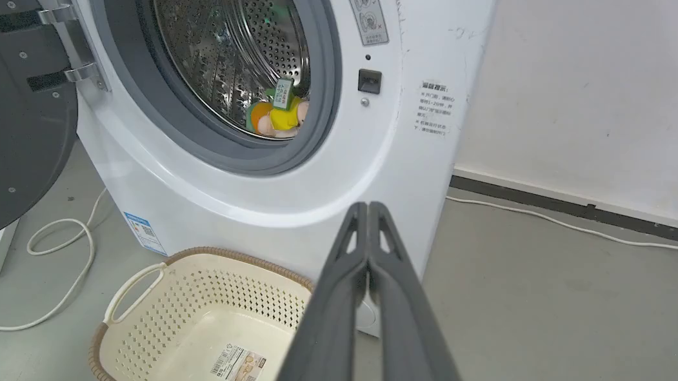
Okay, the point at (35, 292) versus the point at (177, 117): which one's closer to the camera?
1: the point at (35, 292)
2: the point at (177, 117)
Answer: 2
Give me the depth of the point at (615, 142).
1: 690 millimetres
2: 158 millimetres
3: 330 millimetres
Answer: 1
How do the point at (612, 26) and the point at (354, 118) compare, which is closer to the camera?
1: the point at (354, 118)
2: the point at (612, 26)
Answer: 1
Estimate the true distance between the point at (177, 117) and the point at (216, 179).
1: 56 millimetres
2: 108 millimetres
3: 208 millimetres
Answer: 2
